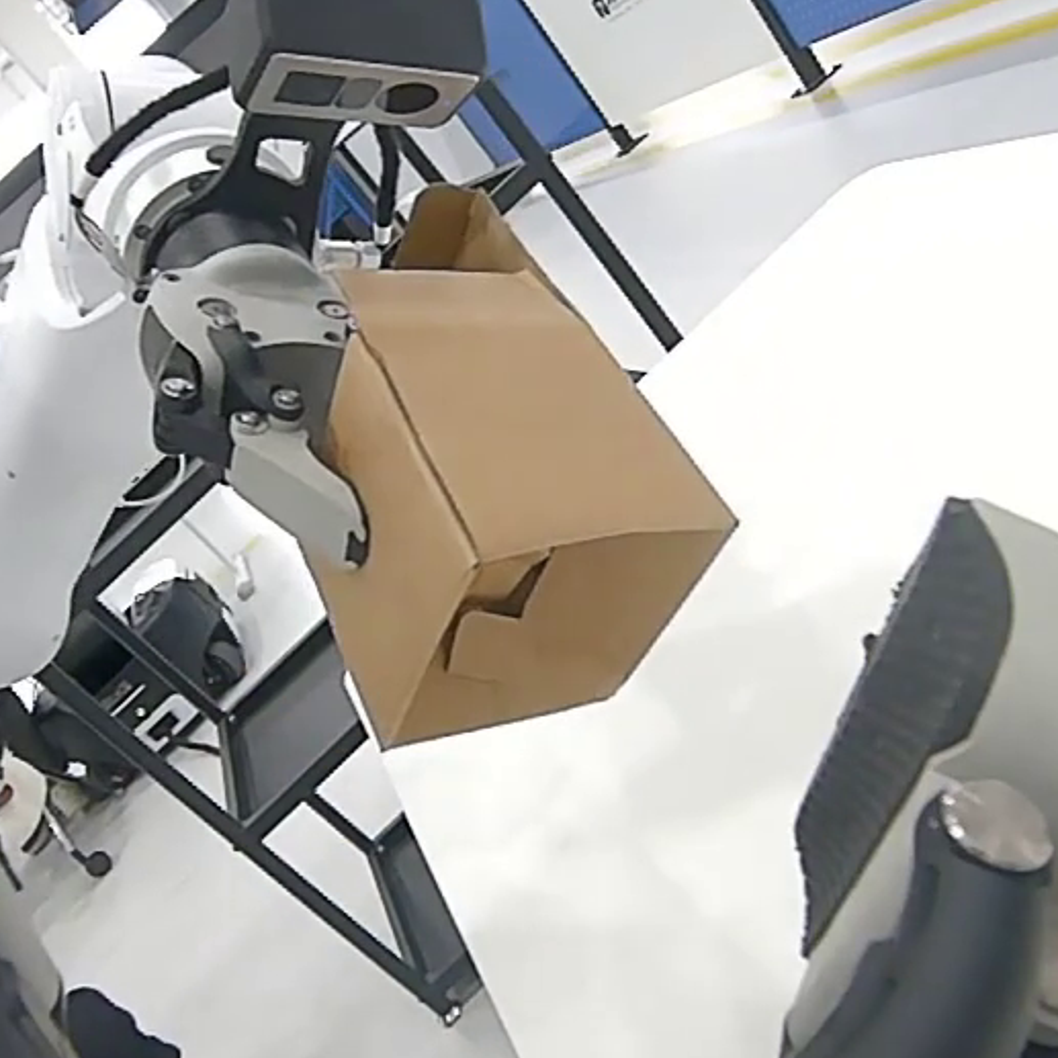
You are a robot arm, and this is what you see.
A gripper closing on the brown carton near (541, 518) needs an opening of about 10.7 cm.
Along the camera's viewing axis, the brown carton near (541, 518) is 23.8 cm out.
